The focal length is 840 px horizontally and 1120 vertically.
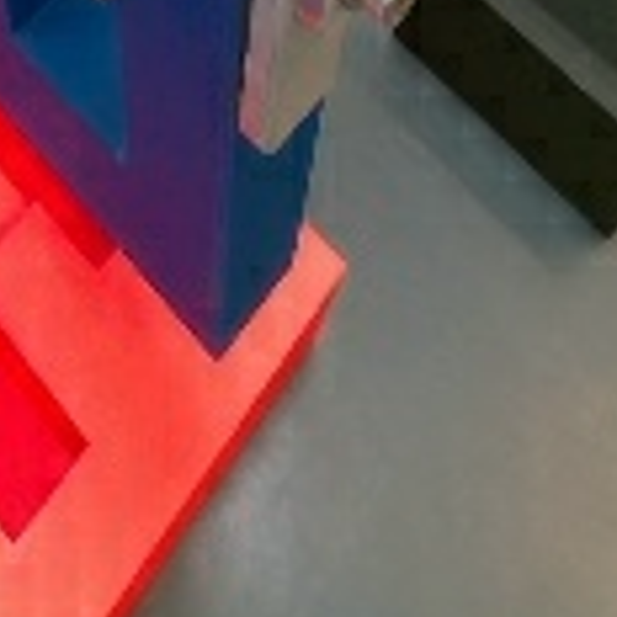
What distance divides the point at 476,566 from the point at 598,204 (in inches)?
5.24

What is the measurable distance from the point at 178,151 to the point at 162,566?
0.559ft

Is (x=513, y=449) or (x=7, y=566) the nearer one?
(x=7, y=566)

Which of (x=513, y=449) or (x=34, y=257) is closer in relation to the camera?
(x=34, y=257)

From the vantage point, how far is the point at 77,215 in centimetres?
31.5

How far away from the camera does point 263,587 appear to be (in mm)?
320

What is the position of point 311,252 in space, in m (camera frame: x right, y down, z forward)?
(0.000, -0.015, 0.305)

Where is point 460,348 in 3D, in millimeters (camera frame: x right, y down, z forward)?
(61, 11, 366)

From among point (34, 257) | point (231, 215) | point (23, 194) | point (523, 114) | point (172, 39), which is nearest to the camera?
point (172, 39)

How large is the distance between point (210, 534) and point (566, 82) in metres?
0.199

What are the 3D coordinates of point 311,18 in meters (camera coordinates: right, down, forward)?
(0.000, -0.031, 0.120)

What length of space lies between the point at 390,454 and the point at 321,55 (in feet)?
0.723

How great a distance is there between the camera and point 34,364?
0.891 feet

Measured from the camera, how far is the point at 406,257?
373 mm

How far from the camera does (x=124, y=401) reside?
0.275 m

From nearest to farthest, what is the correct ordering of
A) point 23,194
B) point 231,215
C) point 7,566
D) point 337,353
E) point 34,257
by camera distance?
point 231,215
point 7,566
point 34,257
point 23,194
point 337,353

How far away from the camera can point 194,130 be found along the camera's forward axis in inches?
6.26

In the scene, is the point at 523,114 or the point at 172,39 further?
the point at 523,114

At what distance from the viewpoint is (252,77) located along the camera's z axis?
0.443 ft

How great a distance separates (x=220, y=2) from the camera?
0.132 m

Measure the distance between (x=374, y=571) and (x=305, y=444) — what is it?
4.3 centimetres

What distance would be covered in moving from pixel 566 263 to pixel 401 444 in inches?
3.99

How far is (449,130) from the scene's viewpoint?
0.398 meters
